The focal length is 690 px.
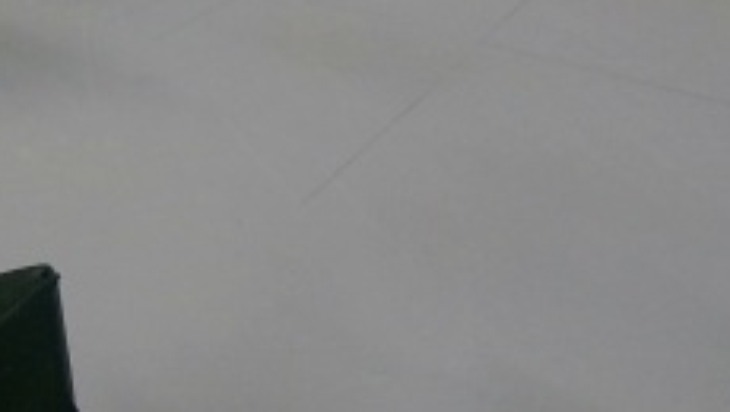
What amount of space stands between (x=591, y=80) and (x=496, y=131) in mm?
59

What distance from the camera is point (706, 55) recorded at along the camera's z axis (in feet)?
0.988

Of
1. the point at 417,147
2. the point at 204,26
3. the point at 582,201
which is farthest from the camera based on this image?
the point at 204,26

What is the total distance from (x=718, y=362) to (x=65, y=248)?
0.575 ft

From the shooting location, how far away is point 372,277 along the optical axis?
18.7cm

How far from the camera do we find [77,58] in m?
0.284

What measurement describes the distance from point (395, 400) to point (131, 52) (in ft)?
0.661

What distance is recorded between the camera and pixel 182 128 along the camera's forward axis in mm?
244

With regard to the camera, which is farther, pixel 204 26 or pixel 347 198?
pixel 204 26

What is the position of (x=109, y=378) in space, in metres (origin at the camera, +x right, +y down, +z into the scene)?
(-0.060, 0.041, 0.157)

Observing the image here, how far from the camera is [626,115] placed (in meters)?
0.259

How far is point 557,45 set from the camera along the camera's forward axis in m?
0.303

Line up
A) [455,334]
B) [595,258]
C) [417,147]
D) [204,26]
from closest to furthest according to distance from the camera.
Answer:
1. [455,334]
2. [595,258]
3. [417,147]
4. [204,26]

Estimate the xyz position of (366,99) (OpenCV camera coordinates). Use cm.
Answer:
(0.1, -3.9, 26.2)

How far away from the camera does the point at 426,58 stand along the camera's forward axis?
291mm

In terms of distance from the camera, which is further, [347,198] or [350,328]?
[347,198]

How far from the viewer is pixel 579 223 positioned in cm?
20.9

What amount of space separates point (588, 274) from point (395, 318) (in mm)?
57

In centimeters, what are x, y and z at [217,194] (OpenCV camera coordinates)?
(-4.6, -0.3, 21.4)

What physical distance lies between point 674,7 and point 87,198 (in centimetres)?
27.9

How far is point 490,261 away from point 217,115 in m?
0.115

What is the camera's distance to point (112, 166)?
0.737 feet
